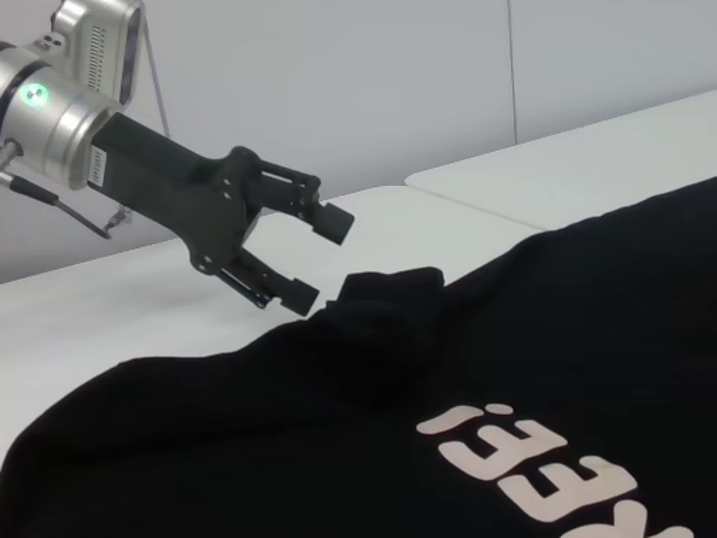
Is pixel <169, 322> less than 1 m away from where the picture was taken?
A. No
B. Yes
B. Yes
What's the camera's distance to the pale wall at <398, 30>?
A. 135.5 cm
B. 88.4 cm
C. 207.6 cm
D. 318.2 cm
B. 88.4 cm
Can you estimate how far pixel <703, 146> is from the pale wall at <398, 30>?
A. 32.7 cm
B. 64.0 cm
A. 32.7 cm
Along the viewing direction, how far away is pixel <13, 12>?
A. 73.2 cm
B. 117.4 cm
A. 73.2 cm
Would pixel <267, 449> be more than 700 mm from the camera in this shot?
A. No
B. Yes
A. No
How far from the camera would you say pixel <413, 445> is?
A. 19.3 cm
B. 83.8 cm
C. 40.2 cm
C. 40.2 cm
